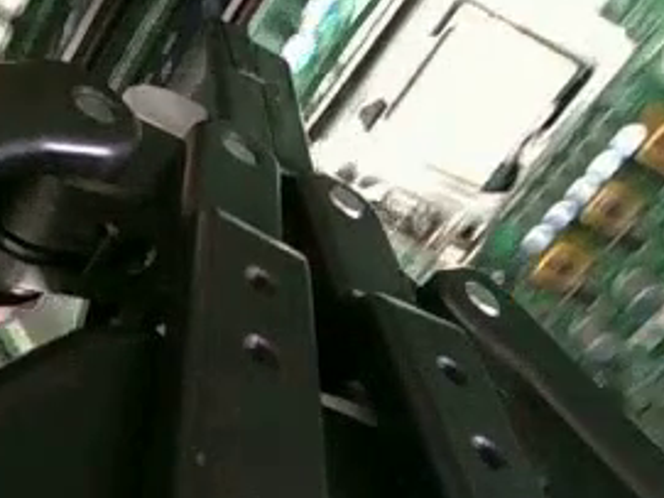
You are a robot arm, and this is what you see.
Question: Estimate the camera's range to the spot at <177, 484>. In cm, please. Round it. Leave out the unit.
Answer: 7

Question: the spot at <229, 356> further than 16 centimetres from cam
True or false?
Answer: false

Question: For this image, determine the depth of the spot at <3, 484>. In cm, please. Round it. Leave out the unit.
Answer: 7

Question: Compared with the spot at <148, 415>, is the spot at <635, 376> farther from the camera? True or false?
Answer: true

